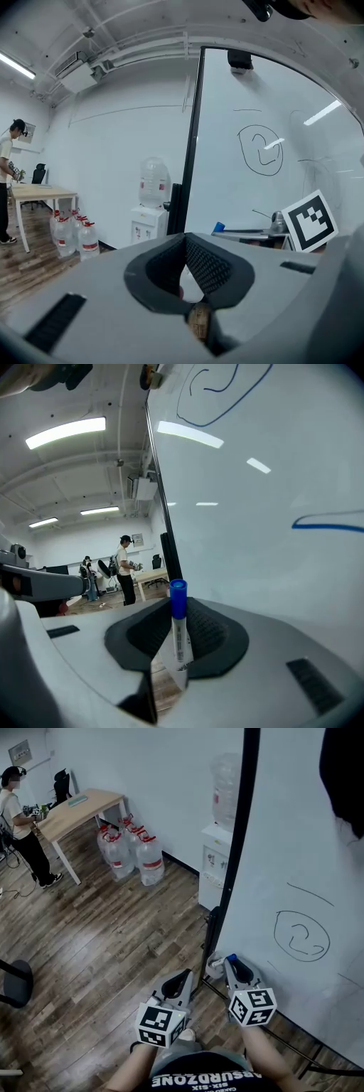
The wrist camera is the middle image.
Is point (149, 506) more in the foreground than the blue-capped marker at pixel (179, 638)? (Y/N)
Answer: N
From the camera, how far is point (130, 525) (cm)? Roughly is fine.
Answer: 416cm
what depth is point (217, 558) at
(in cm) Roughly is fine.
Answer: 9cm
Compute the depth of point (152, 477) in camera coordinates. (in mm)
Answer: 2240mm
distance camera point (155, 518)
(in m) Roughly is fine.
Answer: 3.78m
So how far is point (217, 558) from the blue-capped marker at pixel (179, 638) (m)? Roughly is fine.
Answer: 0.11m
